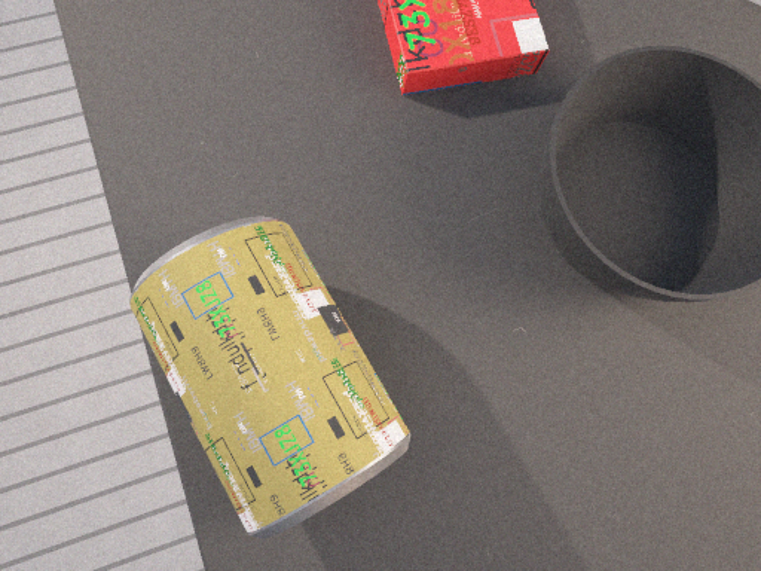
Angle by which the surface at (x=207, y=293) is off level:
9°
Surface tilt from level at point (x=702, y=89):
77°
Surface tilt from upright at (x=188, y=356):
52°
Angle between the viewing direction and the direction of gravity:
14°
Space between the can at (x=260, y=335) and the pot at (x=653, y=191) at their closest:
4.2 in
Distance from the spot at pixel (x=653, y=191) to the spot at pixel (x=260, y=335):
8.9 in
